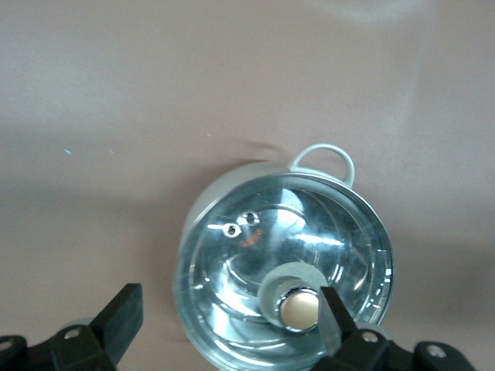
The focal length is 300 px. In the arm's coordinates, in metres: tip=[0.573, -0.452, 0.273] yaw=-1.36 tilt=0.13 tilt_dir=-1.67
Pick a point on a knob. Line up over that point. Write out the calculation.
Knob: at (300, 309)
Where the gripper would land: (222, 227)
Gap right in the picture ~ 0.063 m
Gap up in the picture ~ -0.055 m
Picture right, in the arm's axes = (cos(yaw), sin(yaw)) = (cos(-1.36), sin(-1.36)) = (0.209, -0.978)
Picture up, in the arm's axes = (-sin(yaw), cos(yaw)) = (0.978, 0.209)
Move = gap right * picture right + gap up * picture up = 0.063 * (0.209, -0.978) + (-0.055) * (0.978, 0.209) = (-0.041, -0.073) m
Goal = tip + move = (0.573, -0.452) + (-0.041, -0.073) = (0.532, -0.525) m
Distance to move = sqrt((-0.041)**2 + (-0.073)**2) = 0.084 m
Lined up already (within 0.02 m)? 0.084 >= 0.02, so no
